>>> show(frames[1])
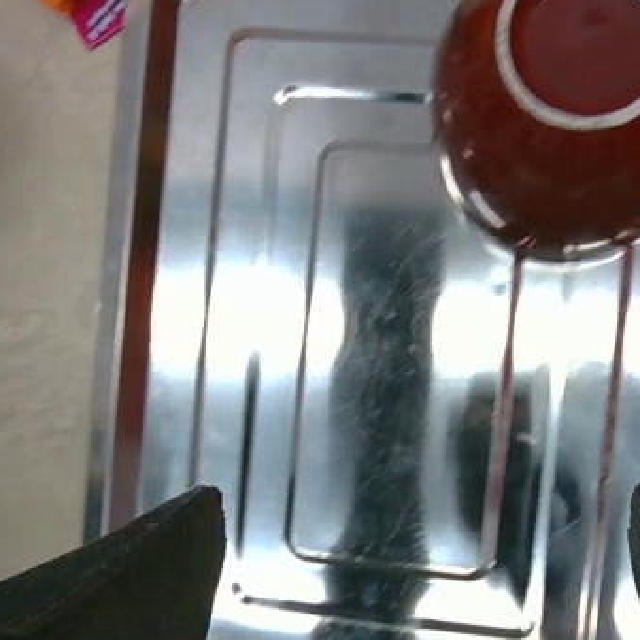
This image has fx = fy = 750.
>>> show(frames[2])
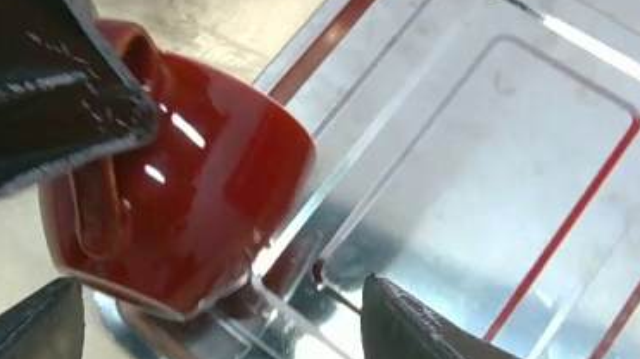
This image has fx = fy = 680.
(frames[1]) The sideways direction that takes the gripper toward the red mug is right.
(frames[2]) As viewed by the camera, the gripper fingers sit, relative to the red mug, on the right.
